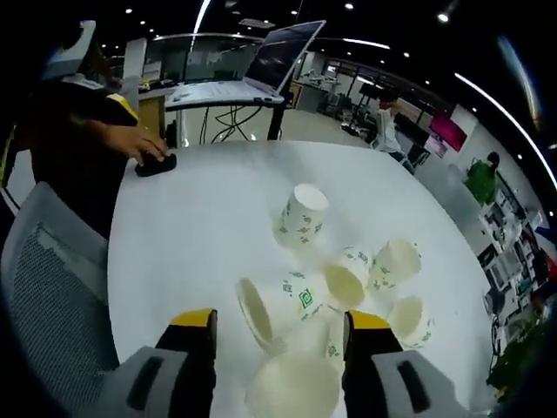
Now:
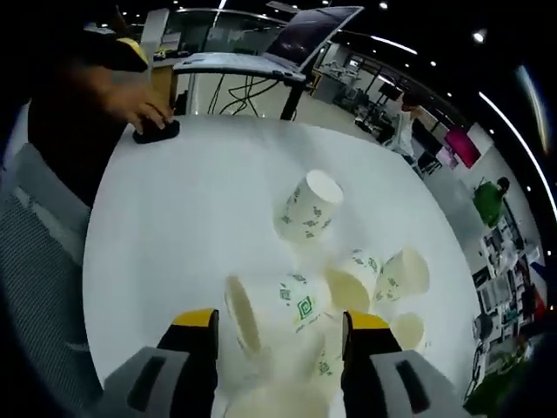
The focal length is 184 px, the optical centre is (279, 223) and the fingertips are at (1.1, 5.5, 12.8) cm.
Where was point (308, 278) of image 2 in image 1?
[307, 274]
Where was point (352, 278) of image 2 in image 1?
[347, 271]
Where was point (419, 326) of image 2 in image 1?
[419, 306]
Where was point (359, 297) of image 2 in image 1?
[354, 287]
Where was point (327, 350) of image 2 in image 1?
[333, 336]
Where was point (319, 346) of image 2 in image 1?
[325, 331]
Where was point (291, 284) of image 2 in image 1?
[292, 280]
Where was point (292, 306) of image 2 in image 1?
[295, 297]
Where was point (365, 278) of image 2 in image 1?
[357, 269]
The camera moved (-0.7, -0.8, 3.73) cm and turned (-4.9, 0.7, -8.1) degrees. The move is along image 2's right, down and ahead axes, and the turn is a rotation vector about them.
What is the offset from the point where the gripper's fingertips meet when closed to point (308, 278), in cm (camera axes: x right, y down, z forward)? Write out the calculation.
Match in image 1: (307, 274)
Lens distortion: small
With the camera's turn undone = (307, 274) rotated by (4.9, -0.7, 8.1) degrees = (298, 261)
Parallax in y = 261 - 278 = -17 px
Pixels from centre = 261 - 223 = 38 px
Depth = (focal length × move down - pixels from centre × move ahead) / parallax = (184 × (-0.8) - 38 × 3.73) / (-17) = (-147.2 - 141.74) / (-17) = -288.94 / (-17) = 17.0 cm
Right of the camera ≈ 2.9 cm
Down from the camera ≈ 5.3 cm
From the fingertips = (right, down, depth) - fingertips = (2.9, 5.3, 17.0) - (1.1, 5.5, 12.8) = (1.8, -0.2, 4.2) cm
Between the fingers? no
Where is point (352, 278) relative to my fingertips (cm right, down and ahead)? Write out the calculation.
Match in image 1: (347, 271)
Lens distortion: too large to triangulate
Estimated depth ≈ 17.5 cm
Right of the camera ≈ 7.7 cm
Down from the camera ≈ 5.8 cm
From the fingertips = (right, down, depth) - fingertips = (7.7, 5.8, 17.5) - (1.1, 5.5, 12.8) = (6.6, 0.3, 4.7) cm
Between the fingers? no
